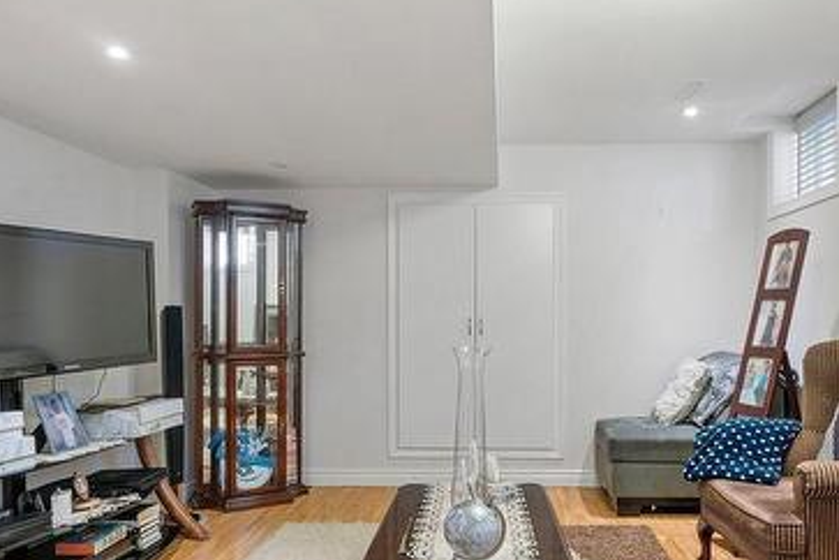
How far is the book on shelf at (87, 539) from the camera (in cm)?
283.2
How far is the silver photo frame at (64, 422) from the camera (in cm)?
294.7
